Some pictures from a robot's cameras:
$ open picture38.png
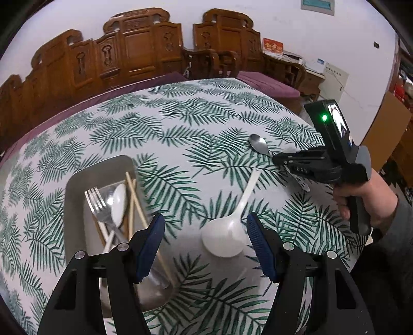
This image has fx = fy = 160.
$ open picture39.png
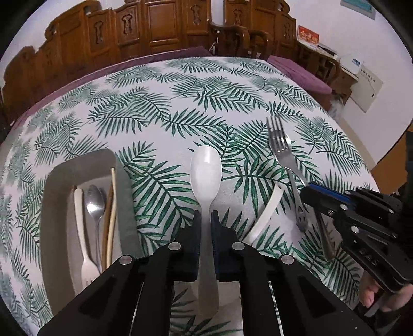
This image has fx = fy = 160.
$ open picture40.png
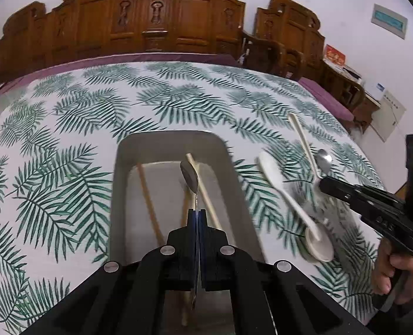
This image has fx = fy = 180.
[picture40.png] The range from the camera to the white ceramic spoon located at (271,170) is 10.6in.
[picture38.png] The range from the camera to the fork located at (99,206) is 7.6in.
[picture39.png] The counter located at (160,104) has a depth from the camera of 11.5in.
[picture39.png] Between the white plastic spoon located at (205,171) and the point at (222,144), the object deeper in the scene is the point at (222,144).
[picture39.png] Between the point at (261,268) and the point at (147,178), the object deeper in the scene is the point at (147,178).
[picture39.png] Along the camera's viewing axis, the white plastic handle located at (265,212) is 6.8in out.
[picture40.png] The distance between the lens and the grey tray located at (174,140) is 8.7in.
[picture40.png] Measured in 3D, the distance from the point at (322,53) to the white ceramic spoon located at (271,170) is 65.0in.
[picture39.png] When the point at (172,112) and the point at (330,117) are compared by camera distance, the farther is the point at (330,117).
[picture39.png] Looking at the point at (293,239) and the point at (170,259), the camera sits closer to the point at (170,259).
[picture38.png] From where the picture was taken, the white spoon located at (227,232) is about 7.8in away.
